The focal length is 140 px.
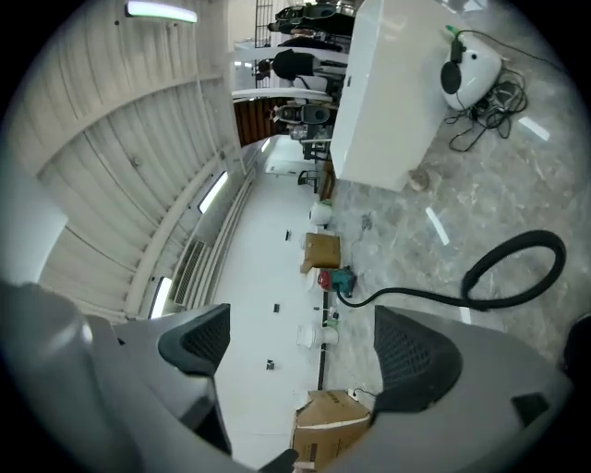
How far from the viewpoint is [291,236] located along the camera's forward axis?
142.61 inches

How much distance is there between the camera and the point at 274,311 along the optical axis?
8.680ft

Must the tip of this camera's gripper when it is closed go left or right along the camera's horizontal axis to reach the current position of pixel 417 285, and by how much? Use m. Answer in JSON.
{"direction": "right", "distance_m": 0.831}

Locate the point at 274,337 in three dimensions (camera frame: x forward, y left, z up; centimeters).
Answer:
(239.2, 45.2, -199.0)

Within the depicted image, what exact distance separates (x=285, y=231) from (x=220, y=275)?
1971 mm

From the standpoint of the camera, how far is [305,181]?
178.29 inches

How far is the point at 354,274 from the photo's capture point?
1799 millimetres

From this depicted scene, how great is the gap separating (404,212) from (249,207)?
394.6cm

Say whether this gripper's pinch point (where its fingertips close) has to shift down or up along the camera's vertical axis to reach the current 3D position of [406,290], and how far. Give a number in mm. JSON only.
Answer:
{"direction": "down", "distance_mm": 330}

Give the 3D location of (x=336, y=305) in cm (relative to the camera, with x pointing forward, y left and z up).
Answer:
(225.8, -68.4, -119.7)

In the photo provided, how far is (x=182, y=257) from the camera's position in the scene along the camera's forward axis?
1.974 metres

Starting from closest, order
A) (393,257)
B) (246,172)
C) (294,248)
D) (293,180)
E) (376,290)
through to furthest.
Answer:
(393,257) → (376,290) → (294,248) → (246,172) → (293,180)

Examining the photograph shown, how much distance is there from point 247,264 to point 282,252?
0.865 metres

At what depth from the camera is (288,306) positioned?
2.737m

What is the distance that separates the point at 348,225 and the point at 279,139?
7.251m

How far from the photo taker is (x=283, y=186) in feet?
15.450

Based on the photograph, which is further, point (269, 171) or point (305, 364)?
point (269, 171)

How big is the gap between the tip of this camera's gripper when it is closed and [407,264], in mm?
1155

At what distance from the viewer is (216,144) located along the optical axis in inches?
105.62

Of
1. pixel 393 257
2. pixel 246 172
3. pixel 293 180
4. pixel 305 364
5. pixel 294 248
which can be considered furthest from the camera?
pixel 293 180

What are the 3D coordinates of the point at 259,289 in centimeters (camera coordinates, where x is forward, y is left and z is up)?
(287.2, 83.9, -114.4)

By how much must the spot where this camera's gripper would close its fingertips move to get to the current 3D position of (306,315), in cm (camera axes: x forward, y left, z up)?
(255.4, -18.3, -156.9)

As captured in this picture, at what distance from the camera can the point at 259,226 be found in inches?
146.44

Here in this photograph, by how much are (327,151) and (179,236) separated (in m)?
3.593

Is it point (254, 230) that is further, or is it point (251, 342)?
point (254, 230)

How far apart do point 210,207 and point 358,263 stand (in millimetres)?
3266

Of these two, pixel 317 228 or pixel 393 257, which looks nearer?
pixel 393 257
